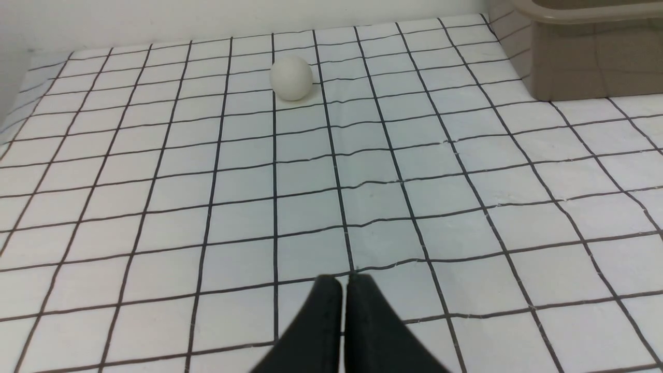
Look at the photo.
Which one is less deep in the scene, the spot at 556,99 or the spot at 535,178? Answer in a sentence. Of the spot at 556,99 and the spot at 535,178, the lower depth value goes to the spot at 535,178.
Which one is less deep in the scene, the spot at 463,61 or the spot at 236,318? Answer in a sentence. Of the spot at 463,61 and the spot at 236,318, the lower depth value goes to the spot at 236,318.
Which one is less deep in the scene, the spot at 503,256 or the spot at 356,355? Answer in a sentence. Of the spot at 503,256 and the spot at 356,355, the lower depth value goes to the spot at 356,355.
What distance is the spot at 265,112 from the camera at? Answer in a sentence. The spot at 265,112 sits 425 mm from the camera.
